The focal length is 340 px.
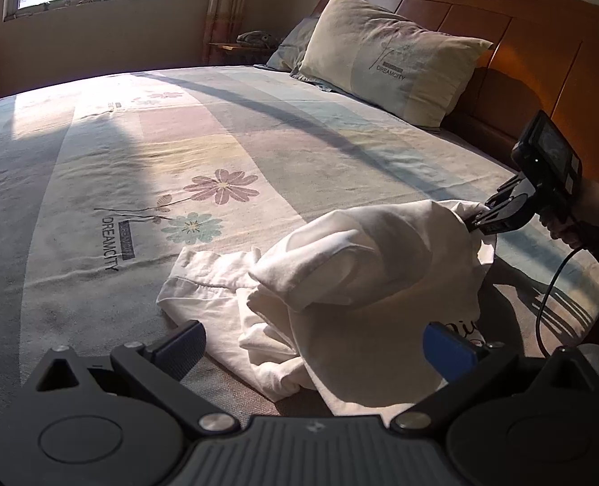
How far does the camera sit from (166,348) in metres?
0.105

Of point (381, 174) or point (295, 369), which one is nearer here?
point (295, 369)

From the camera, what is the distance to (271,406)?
0.226 metres

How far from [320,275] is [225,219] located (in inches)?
9.79

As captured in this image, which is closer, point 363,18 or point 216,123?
point 216,123

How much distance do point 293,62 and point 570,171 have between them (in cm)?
139.2

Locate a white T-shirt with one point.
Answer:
(364, 275)

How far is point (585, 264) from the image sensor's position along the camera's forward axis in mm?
449

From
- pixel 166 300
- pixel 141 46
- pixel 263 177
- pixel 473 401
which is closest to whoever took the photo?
pixel 473 401

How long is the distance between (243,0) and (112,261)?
238.3 centimetres

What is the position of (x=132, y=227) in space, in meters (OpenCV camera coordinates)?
(-0.199, -0.019, 0.361)

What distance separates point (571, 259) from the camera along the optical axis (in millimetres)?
453

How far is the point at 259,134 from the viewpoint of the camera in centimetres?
64.4

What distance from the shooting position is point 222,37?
2.004 meters

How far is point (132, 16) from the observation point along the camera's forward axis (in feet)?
5.571

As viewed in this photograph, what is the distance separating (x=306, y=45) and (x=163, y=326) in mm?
1481

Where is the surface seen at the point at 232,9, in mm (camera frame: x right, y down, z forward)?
(-497, -1656, 1912)

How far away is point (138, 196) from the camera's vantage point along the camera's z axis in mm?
414
